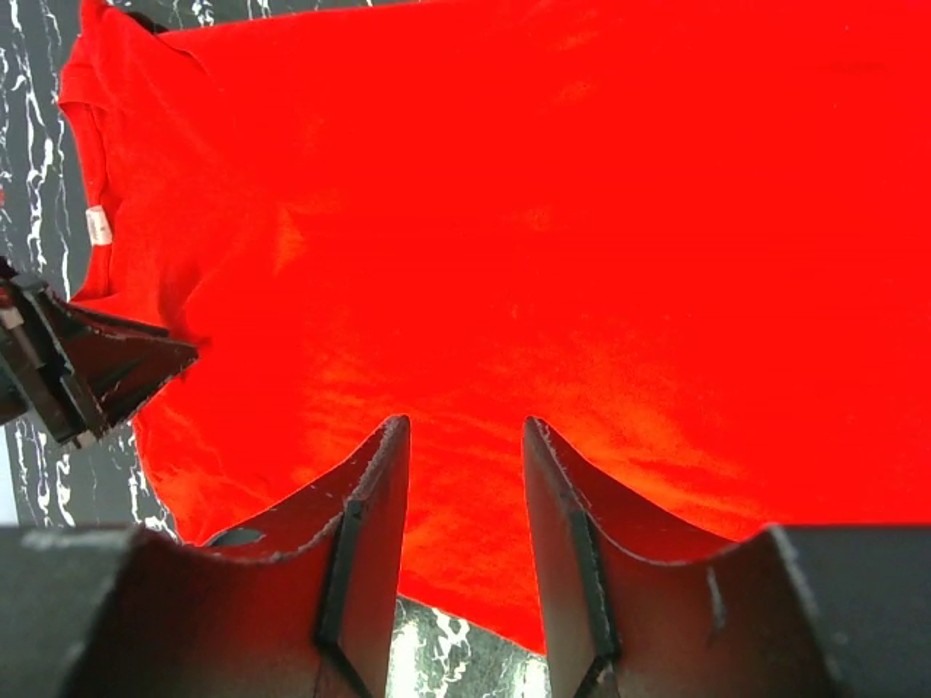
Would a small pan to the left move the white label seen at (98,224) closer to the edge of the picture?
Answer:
No
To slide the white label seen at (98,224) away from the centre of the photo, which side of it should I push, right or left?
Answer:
Right
